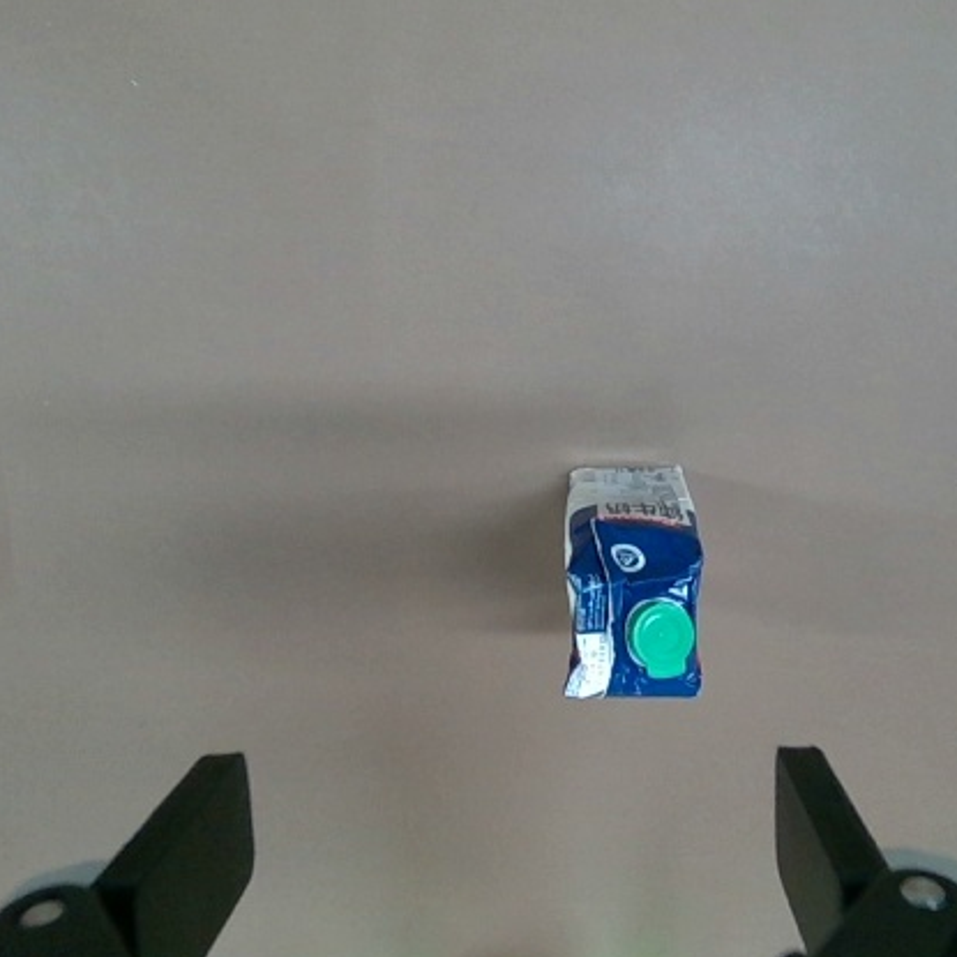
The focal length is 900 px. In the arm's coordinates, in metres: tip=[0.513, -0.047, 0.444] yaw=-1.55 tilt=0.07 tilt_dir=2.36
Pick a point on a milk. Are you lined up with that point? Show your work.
Milk: at (633, 612)
Spot straight below the gripper: (584, 418)
Error right in the image ~ 0.028 m
Error up in the image ~ -0.065 m
Image right, in the arm's axes = (cos(yaw), sin(yaw)) = (cos(-1.55), sin(-1.55)) = (0.021, -1.000)
Image up, in the arm's axes = (-sin(yaw), cos(yaw)) = (1.000, 0.021)
Move = error right * image right + error up * image up = 0.028 * (0.021, -1.000) + (-0.065) * (1.000, 0.021) = (-0.064, -0.029) m
Goal = tip + move = (0.513, -0.047) + (-0.064, -0.029) = (0.449, -0.076) m
Length of the move = sqrt((-0.064)**2 + (-0.029)**2) = 0.070 m
Lined up (within 0.02 m)? 0.070 >= 0.02, so no
